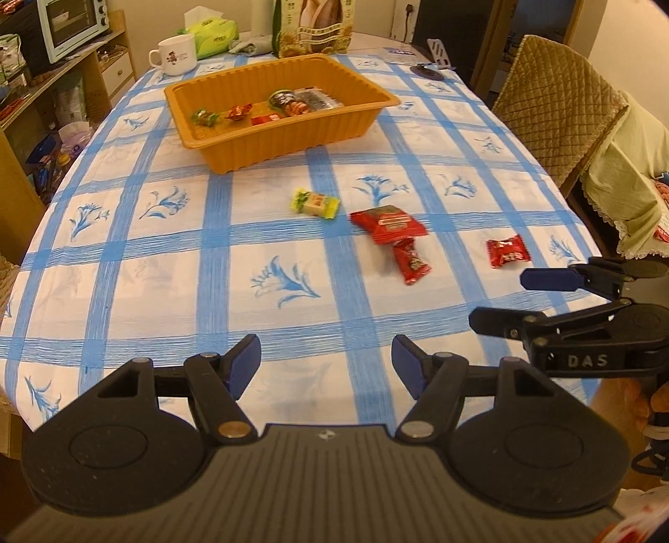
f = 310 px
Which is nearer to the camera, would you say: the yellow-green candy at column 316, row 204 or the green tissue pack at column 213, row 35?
The yellow-green candy is nearer the lens.
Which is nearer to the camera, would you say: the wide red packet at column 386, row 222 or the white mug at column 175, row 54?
The wide red packet is nearer the lens.
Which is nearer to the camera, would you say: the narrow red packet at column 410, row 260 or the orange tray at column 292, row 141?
The narrow red packet is nearer the lens.
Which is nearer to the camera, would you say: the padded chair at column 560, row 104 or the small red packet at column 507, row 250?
The small red packet is nearer the lens.
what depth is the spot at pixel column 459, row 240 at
314 mm, roughly.
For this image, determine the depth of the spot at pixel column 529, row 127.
Roughly 797 mm from the viewpoint.
